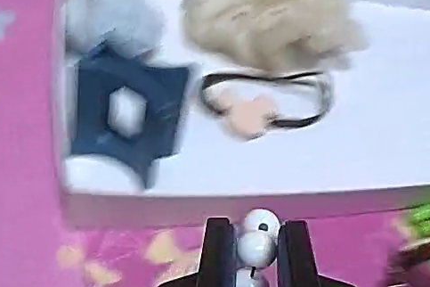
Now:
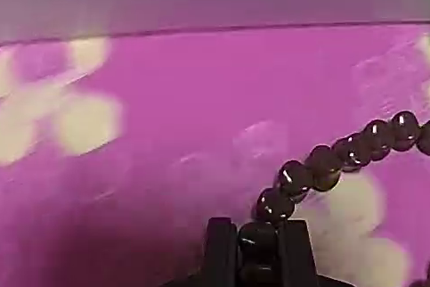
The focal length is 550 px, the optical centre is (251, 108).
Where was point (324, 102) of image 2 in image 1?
[350, 262]
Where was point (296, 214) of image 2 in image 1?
out of view
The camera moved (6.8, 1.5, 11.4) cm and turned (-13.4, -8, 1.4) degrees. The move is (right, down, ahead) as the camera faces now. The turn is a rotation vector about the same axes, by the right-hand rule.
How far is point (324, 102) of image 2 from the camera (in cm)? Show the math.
Match in image 1: (350, 262)
Lens distortion: too large to triangulate
Depth ≈ 15.3 cm
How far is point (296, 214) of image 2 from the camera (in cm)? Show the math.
Match in image 1: out of view, so can't triangulate
Depth ≈ 13.5 cm
